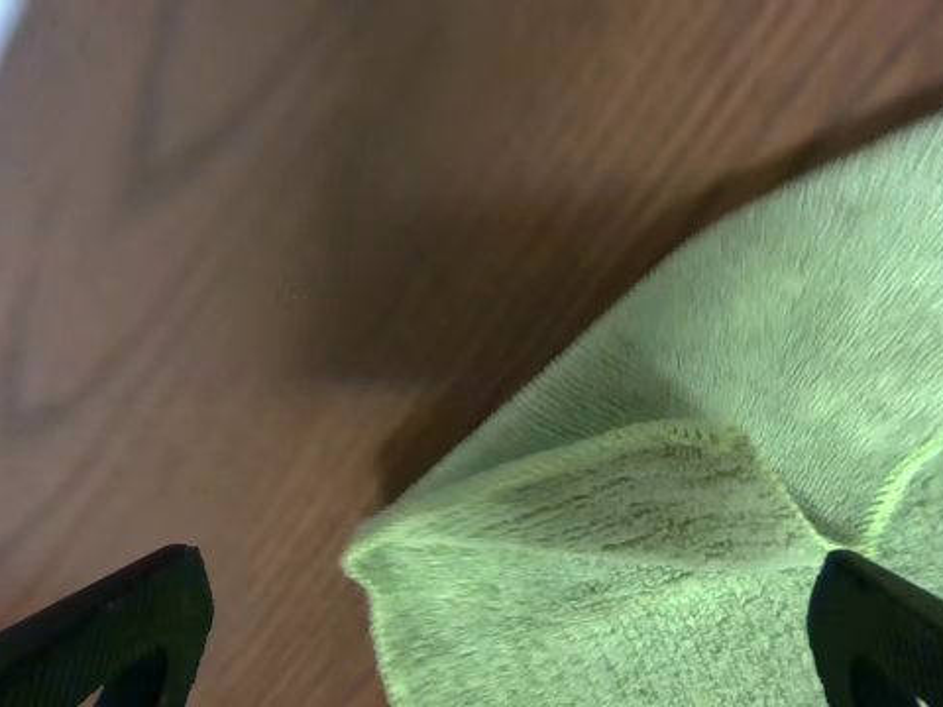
how far to the cloth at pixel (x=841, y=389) from the fingertips
roughly 9.0 centimetres

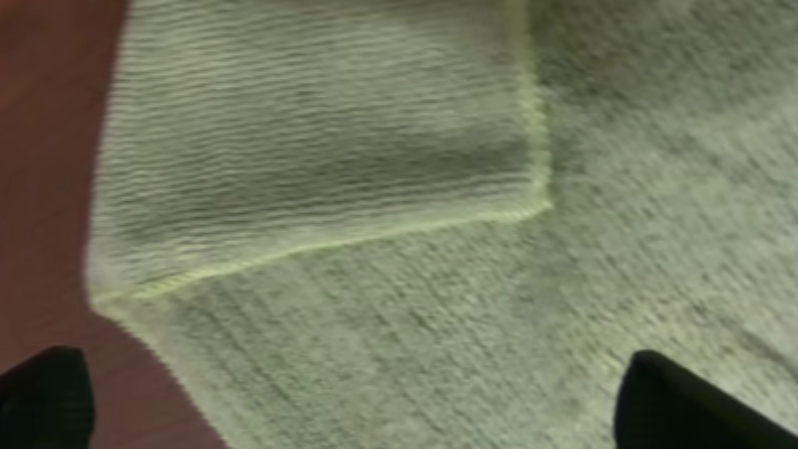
how far to the cloth at pixel (x=394, y=344) from the fingertips
roughly 8.7 centimetres

